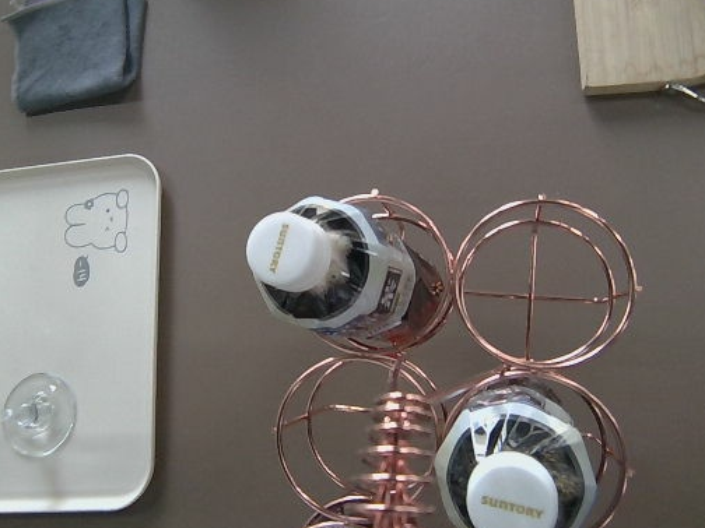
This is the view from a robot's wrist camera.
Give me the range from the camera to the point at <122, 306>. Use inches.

22.6

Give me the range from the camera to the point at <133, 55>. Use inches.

24.7

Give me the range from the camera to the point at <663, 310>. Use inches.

20.1

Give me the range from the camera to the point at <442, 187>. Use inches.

21.9

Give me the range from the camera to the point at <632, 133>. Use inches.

21.4

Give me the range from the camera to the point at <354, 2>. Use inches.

24.0

